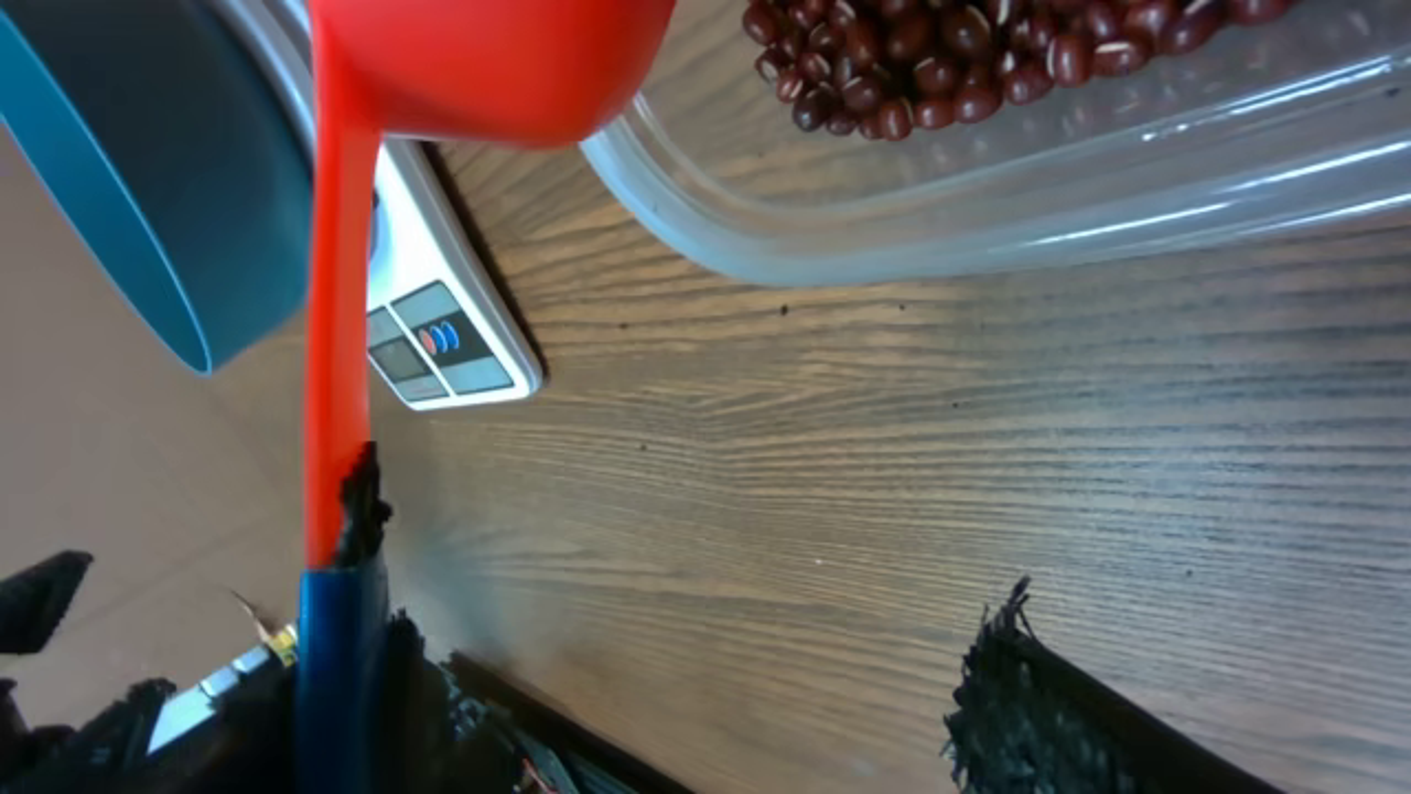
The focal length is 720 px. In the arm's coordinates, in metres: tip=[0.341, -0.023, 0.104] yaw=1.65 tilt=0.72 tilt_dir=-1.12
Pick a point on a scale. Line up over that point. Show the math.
Scale: at (448, 349)
Where the gripper would land: (1014, 310)
Error right in the image: about -0.232 m
Error up in the image: about -0.106 m
Image right, in the arm's axes = (cos(yaw), sin(yaw)) = (cos(1.65), sin(1.65)) = (-0.079, 0.997)
Image up, in the arm's axes = (-sin(yaw), cos(yaw)) = (-0.997, -0.079)
Move = error right * image right + error up * image up = -0.232 * (-0.079, 0.997) + (-0.106) * (-0.997, -0.079) = (0.124, -0.223) m
New position = tip + move = (0.341, -0.023) + (0.124, -0.223) = (0.465, -0.246) m
Length of the move = sqrt(0.124^2 + (-0.223)^2) = 0.255 m
Lined up already (within 0.02 m)? 0.255 >= 0.02, so no
